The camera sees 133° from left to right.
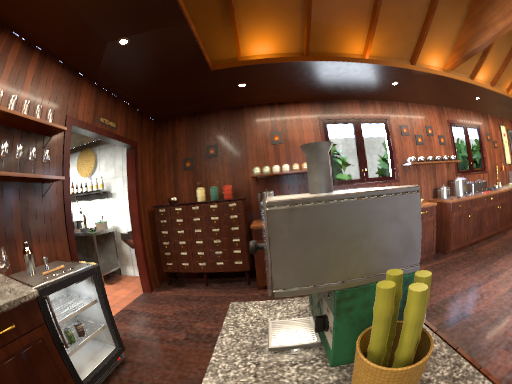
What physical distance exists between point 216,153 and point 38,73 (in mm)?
2632

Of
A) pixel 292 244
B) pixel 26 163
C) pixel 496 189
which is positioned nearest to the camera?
pixel 292 244

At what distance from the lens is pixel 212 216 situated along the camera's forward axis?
9.585 feet

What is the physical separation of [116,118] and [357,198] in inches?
114.12

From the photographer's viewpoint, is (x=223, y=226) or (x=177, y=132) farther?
(x=177, y=132)

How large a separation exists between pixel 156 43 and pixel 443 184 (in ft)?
14.718

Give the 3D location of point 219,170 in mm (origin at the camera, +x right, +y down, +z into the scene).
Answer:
(-555, -327, 3310)

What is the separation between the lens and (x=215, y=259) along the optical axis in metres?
2.917

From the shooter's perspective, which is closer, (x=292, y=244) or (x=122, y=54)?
(x=292, y=244)

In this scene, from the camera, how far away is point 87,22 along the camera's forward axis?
959mm

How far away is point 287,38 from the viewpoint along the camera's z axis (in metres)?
2.103

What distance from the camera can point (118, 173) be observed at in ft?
11.185

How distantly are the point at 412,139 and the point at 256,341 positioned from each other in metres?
4.052

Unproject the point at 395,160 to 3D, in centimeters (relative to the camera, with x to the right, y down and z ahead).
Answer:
(232.6, -52.5, 314.4)

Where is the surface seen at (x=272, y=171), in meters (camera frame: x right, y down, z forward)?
(0.246, -0.305, 3.267)

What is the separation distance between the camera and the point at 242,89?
2.724m

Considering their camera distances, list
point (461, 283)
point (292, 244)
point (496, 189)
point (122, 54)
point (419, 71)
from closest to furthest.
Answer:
point (292, 244) → point (122, 54) → point (461, 283) → point (419, 71) → point (496, 189)

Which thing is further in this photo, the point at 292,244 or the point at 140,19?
the point at 140,19

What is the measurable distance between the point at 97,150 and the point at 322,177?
174.89 inches

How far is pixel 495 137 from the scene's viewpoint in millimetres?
2974

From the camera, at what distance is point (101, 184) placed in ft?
10.703

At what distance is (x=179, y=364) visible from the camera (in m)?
1.288

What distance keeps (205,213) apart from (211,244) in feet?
1.425
